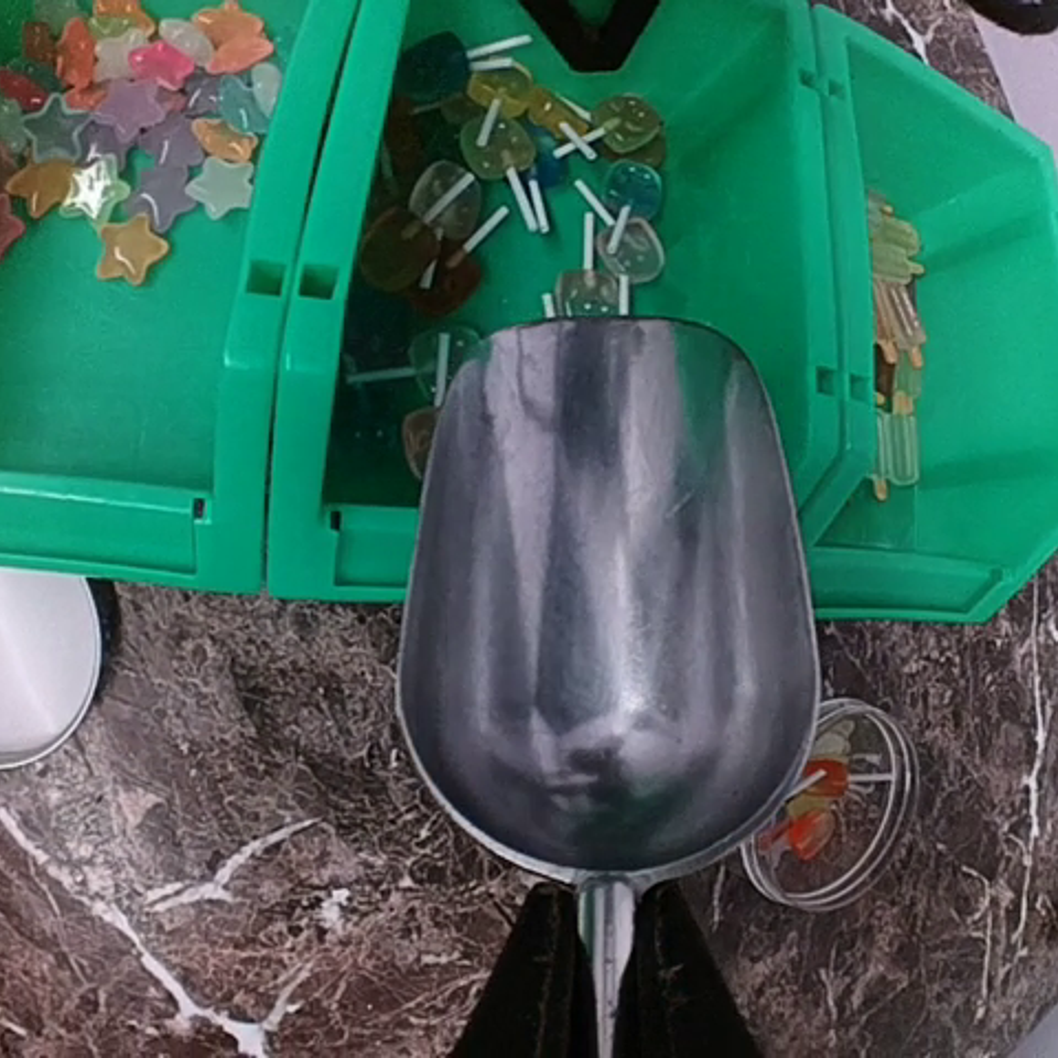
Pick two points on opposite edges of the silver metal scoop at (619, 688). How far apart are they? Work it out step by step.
True size ≈ 5.5 cm
Opposite edges: (400, 688), (818, 688)
Size in the image = 818 − 400 = 418 px
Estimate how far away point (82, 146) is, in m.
0.167
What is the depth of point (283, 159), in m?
0.123
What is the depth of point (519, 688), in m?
0.089
